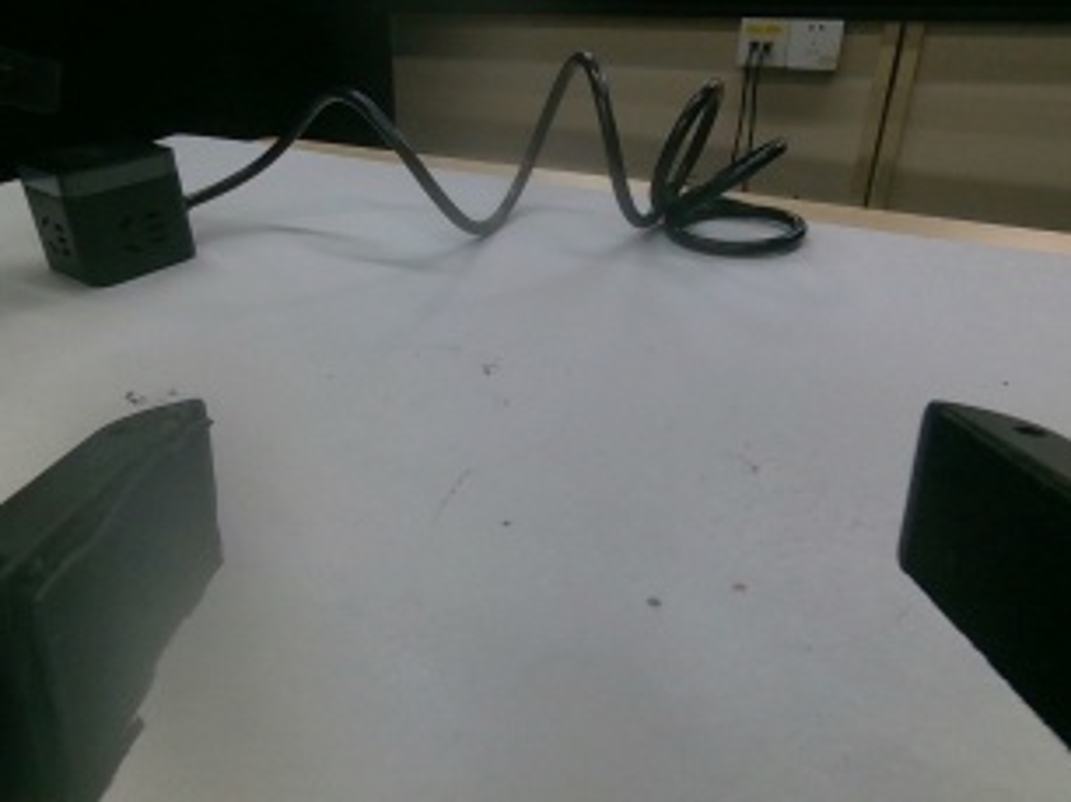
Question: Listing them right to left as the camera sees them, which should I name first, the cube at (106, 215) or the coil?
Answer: the coil

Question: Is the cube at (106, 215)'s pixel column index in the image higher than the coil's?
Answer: no

